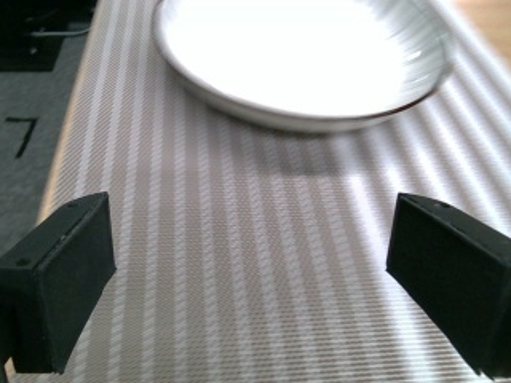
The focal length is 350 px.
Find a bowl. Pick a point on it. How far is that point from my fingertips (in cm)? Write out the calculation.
Where the fingertips would meet: at (249, 214), depth ≈ 11.4 cm
Bowl: at (308, 66), depth ≈ 23.6 cm
Forward = object depth - fingertip depth = 23.6 - 11.4 = 12.2 cm
Right of the fingertips ≈ 5.1 cm
Down from the fingertips ≈ -9.3 cm
Total distance = sqrt(forward^2 + right^2 + down^2) = sqrt(12.2^2 + 5.1^2 + (-9.3)^2) = 16.2 cm
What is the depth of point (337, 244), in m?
0.165
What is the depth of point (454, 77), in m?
0.243
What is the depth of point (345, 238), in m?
0.167
